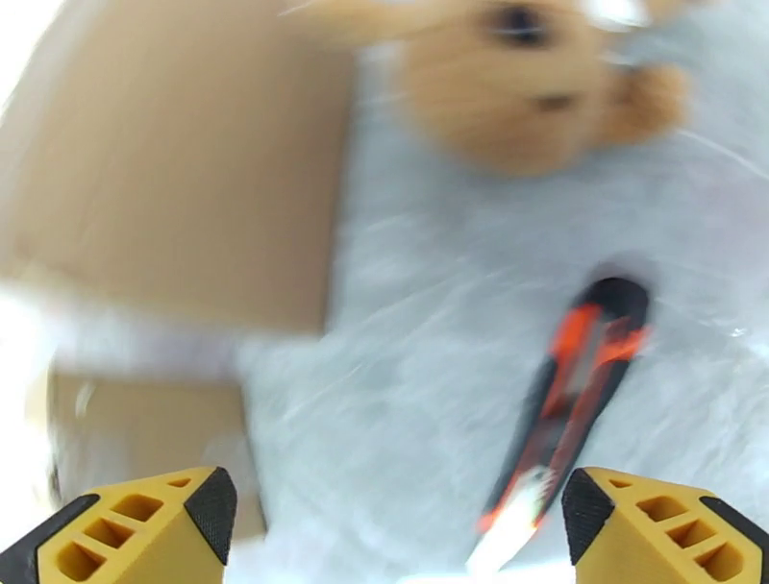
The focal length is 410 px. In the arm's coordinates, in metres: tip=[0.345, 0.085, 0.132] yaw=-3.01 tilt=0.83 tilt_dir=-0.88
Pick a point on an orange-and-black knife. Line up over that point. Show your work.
Orange-and-black knife: pixel (567, 404)
Spot straight below the gripper: (520, 429)
Error right in the picture ~ 0.026 m
Error up in the picture ~ 0.013 m
Picture right, in the arm's axes = (cos(yaw), sin(yaw)) = (cos(-3.01), sin(-3.01)) = (-0.991, -0.131)
Picture up, in the arm's axes = (-sin(yaw), cos(yaw)) = (0.131, -0.991)
Move = error right * picture right + error up * picture up = 0.026 * (-0.991, -0.131) + 0.013 * (0.131, -0.991) = (-0.024, -0.016) m
Goal = tip + move = (0.345, 0.085) + (-0.024, -0.016) = (0.321, 0.069) m
Length of the move = sqrt((-0.024)**2 + (-0.016)**2) = 0.029 m
Lined up to begin with (within 0.02 m)? 0.029 >= 0.02, so no
